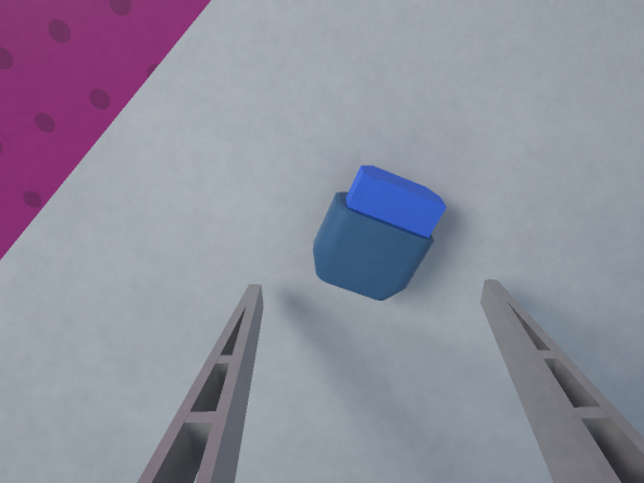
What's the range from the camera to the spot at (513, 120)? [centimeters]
I'd say 10.9 cm.

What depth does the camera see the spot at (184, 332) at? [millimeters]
About 140 mm from the camera.

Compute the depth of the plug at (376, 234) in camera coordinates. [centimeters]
Its depth is about 10.8 cm.

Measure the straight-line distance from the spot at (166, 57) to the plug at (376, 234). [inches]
Close to 2.5 in.

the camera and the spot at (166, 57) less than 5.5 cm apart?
no

